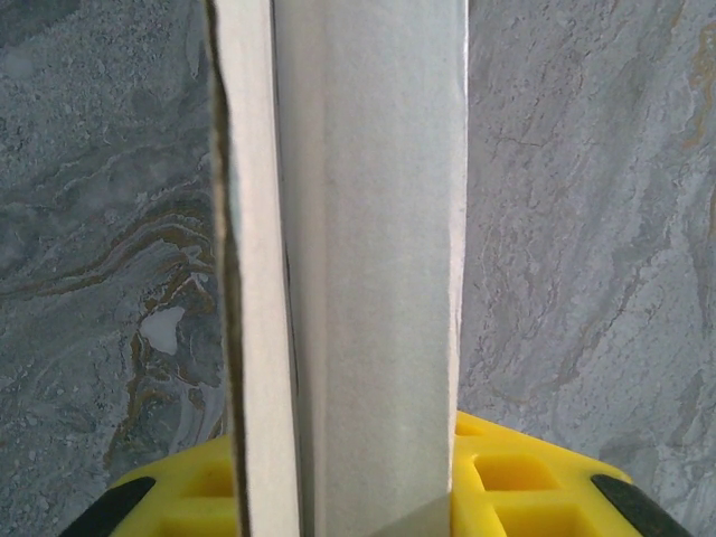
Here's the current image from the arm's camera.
**Question:** i need the depth for the paper box near (369, 224)
1: 0.267m
2: 0.054m
3: 0.156m
4: 0.092m
**Answer:** 2

**Question:** i need the depth for the spot at (500, 341)
1: 0.343m
2: 0.602m
3: 0.195m
**Answer:** 3

**Question:** i need the depth for the spot at (647, 241)
1: 0.429m
2: 0.194m
3: 0.288m
4: 0.639m
**Answer:** 2

